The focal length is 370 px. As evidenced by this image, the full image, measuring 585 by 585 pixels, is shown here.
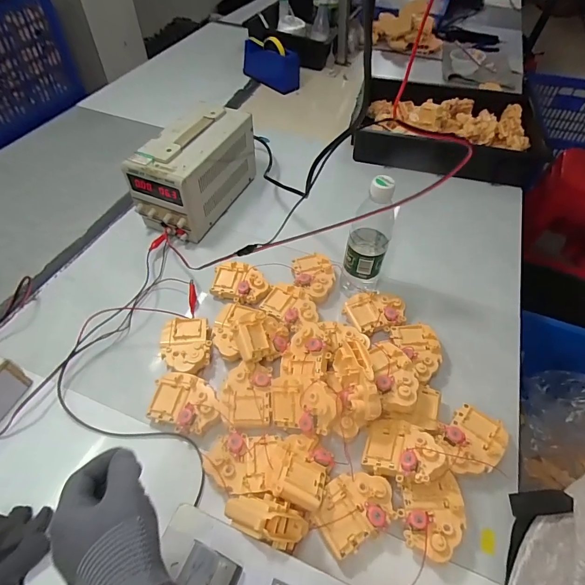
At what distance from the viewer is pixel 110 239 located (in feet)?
2.370

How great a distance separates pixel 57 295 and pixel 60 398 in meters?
0.211

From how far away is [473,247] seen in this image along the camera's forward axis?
80.2 centimetres

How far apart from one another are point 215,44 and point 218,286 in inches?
48.79

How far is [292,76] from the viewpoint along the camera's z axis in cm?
114.6

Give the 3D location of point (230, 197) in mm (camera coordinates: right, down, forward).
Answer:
(-131, -200, 785)

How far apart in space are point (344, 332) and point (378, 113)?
2.325 feet

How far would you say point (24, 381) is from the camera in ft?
1.745

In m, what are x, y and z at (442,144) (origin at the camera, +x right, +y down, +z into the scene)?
(0.342, -0.337, 0.846)

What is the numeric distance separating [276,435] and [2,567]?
322 millimetres

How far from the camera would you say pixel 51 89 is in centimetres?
167.2

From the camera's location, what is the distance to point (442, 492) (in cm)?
44.3

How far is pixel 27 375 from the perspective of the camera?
1.788 ft

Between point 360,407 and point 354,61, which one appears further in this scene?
point 354,61

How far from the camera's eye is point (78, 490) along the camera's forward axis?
28.0 cm

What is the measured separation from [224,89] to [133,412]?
1.322 m

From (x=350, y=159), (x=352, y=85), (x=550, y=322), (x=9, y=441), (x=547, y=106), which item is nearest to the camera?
(x=9, y=441)

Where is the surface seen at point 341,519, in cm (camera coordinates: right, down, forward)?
(5.6, 25.8, 42.3)

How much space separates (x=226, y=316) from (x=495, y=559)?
464 mm

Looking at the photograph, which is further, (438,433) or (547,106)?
(547,106)

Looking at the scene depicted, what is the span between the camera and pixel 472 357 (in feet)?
1.929

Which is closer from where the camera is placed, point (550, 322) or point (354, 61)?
point (550, 322)

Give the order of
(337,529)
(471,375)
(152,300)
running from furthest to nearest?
(152,300) > (471,375) > (337,529)
